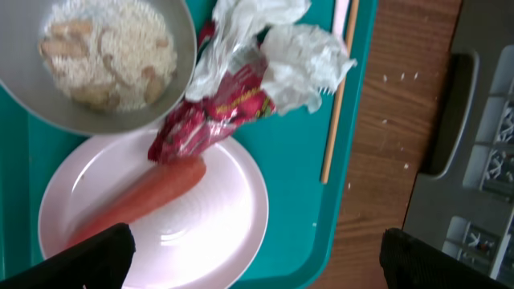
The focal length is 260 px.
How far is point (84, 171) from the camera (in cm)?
21.1
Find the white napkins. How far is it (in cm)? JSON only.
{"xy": [297, 56], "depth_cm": 17.4}
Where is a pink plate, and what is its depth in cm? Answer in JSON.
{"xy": [226, 242], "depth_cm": 26.4}
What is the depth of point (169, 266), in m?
0.252
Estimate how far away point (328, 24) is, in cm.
25.7
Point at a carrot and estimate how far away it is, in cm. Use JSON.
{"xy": [140, 201], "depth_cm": 20.6}
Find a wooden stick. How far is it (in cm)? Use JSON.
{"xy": [336, 105], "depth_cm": 27.4}
